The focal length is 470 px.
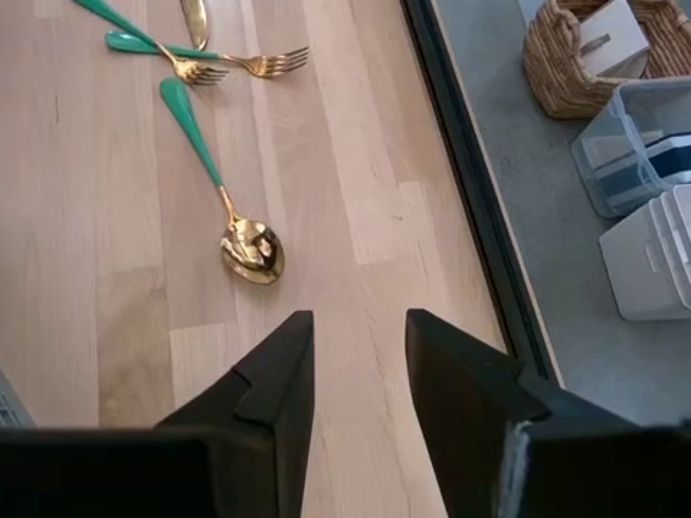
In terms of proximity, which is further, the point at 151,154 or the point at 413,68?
the point at 413,68

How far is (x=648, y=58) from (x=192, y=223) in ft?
5.366

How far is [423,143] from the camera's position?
0.409 metres

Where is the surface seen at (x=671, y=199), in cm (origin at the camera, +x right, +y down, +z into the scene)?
(80.8, -14.9, 121.6)

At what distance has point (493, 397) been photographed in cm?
6.7

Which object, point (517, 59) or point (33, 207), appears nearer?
point (33, 207)

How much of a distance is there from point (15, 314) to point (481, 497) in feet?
1.084

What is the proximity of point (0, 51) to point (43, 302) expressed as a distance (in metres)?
0.223

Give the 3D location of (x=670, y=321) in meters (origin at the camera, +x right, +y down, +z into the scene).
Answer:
(0.914, 0.177, 1.383)

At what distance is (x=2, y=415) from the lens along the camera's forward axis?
0.253 m

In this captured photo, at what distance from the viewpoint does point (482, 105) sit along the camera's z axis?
1.529 metres

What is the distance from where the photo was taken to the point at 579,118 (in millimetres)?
1528

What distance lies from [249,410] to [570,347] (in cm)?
139.1

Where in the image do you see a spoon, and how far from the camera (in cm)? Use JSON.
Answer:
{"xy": [249, 252], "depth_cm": 32.7}

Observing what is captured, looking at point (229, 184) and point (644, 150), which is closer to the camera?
point (229, 184)

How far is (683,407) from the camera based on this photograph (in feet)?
4.248

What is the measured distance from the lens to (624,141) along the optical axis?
52.98 inches

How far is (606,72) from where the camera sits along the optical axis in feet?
4.700
